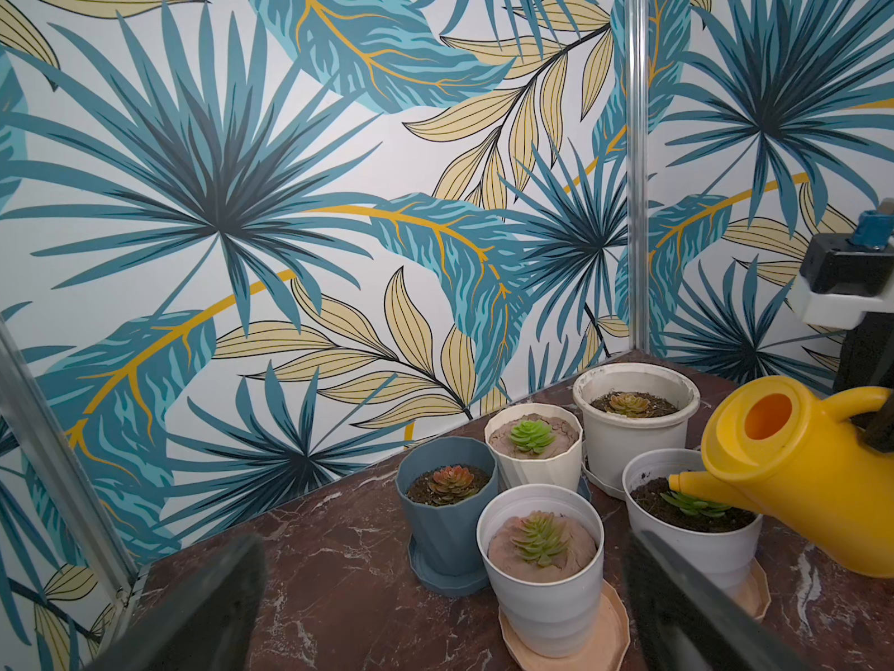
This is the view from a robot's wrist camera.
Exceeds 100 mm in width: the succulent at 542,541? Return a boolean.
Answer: false
